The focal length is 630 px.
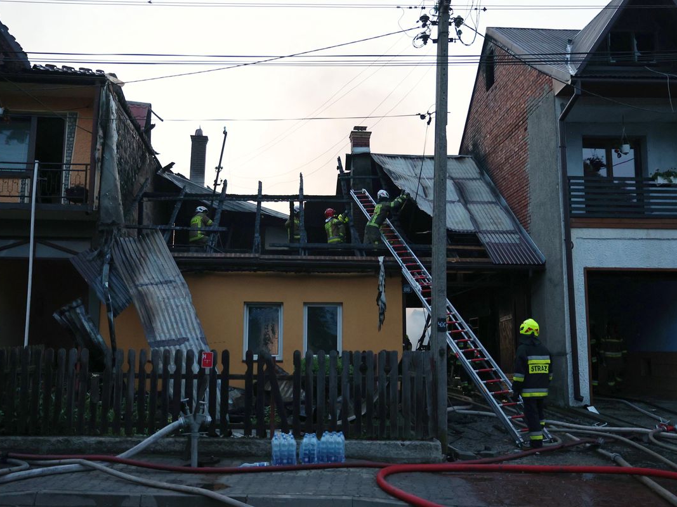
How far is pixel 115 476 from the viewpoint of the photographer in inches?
251

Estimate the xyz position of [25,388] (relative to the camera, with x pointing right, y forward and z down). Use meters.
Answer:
(-3.94, 7.91, 1.70)

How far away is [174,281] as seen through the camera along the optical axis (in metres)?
11.4

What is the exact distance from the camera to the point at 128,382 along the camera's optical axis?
7.99 meters

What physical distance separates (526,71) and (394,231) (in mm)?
4910

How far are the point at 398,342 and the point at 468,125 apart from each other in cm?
967

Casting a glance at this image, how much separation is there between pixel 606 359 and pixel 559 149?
531cm

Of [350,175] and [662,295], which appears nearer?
[662,295]

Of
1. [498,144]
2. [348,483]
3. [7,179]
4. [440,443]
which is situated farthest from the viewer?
[498,144]

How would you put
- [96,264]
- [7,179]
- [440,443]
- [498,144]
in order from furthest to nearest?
[498,144], [7,179], [96,264], [440,443]

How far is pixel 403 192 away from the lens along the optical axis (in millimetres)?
14525

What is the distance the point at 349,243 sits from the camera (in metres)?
14.9

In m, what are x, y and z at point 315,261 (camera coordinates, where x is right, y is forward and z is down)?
(-0.44, 12.08, 0.15)

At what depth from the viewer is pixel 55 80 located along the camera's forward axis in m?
12.6

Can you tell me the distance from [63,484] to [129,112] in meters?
9.69

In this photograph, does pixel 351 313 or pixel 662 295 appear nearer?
pixel 351 313

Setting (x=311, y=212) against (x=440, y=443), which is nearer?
(x=440, y=443)

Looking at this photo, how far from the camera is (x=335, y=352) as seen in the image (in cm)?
782

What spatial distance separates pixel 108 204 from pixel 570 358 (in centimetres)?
934

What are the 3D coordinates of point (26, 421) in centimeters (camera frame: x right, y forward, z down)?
(-393, 791, 211)

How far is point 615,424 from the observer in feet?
32.6

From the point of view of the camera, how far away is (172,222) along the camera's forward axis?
13.7m

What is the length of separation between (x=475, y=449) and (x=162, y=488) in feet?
14.2
